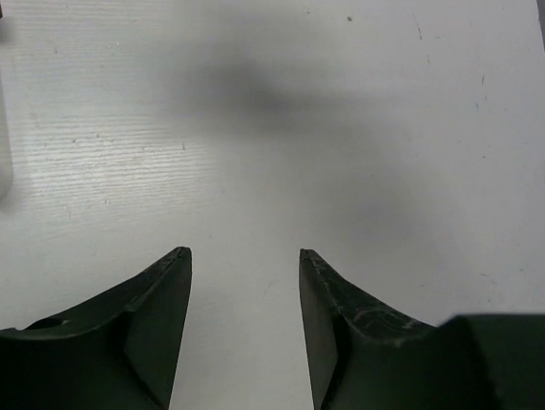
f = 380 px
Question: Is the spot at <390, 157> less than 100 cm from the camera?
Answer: yes

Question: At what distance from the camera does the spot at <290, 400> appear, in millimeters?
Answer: 368

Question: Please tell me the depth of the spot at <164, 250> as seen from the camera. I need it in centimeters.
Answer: 32

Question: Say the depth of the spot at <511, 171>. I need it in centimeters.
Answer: 55

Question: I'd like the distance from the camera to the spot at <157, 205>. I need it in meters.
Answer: 0.32

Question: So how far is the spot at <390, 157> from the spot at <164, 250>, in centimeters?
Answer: 28

